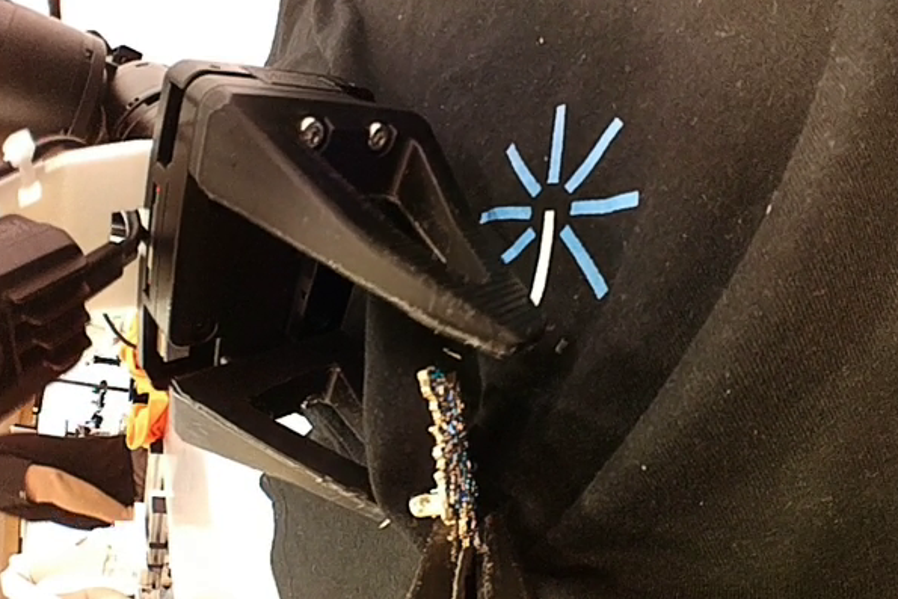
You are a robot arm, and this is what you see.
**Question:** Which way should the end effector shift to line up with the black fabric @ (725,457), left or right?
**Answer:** Right.

